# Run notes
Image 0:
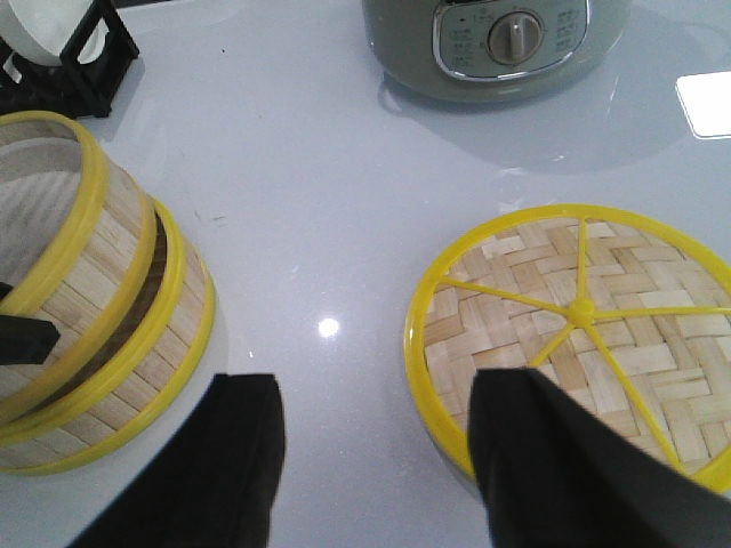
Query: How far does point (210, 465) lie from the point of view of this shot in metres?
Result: approx. 0.078 m
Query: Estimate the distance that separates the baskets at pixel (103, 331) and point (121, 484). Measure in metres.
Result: approx. 0.115 m
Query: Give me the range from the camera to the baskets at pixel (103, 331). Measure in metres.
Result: approx. 0.332 m
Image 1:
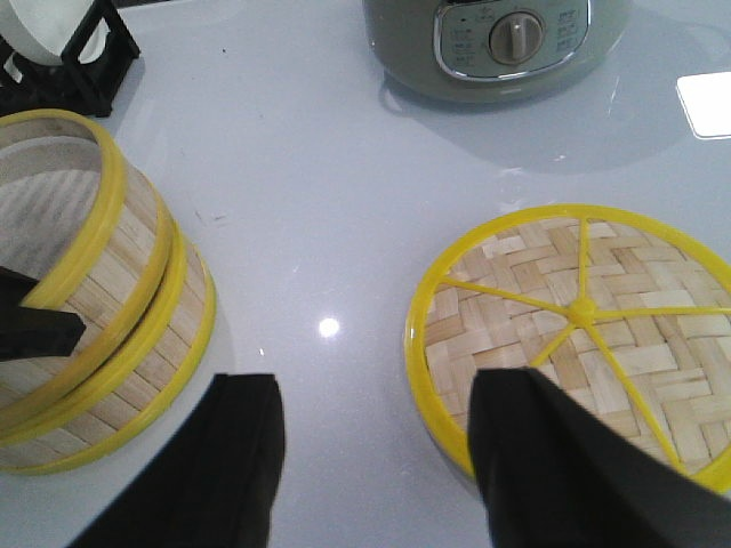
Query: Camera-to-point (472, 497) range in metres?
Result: approx. 0.333 m
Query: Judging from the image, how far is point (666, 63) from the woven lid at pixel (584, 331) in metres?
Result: approx. 0.322 m
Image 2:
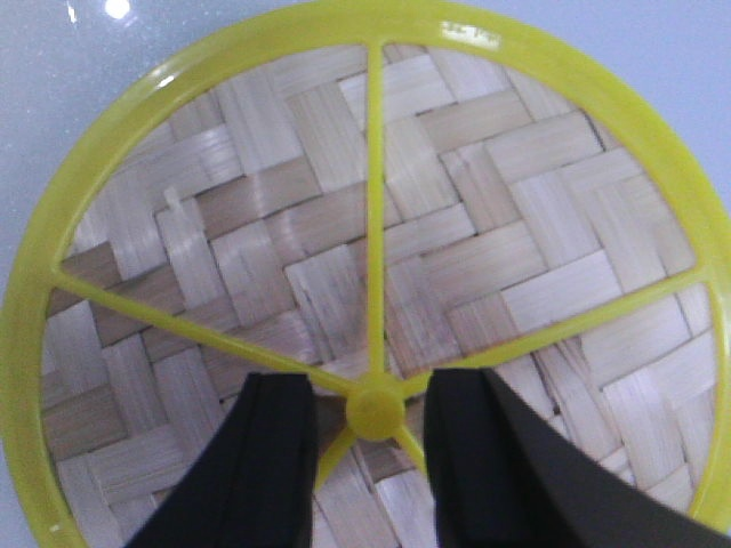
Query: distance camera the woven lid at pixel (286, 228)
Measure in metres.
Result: approx. 0.148 m
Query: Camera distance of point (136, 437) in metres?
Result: approx. 0.153 m
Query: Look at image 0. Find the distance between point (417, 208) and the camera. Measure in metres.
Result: approx. 0.472 m
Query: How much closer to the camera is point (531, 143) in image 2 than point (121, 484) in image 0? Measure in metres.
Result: 0.220 m
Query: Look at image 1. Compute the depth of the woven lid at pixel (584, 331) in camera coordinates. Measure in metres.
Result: approx. 0.338 m
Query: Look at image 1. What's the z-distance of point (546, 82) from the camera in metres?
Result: approx. 0.481 m
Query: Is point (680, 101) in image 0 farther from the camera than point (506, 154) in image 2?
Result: yes
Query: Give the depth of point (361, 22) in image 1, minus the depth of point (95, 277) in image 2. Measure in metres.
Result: 0.491 m
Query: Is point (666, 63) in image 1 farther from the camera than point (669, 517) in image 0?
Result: yes
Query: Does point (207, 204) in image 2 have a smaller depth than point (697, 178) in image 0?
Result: yes
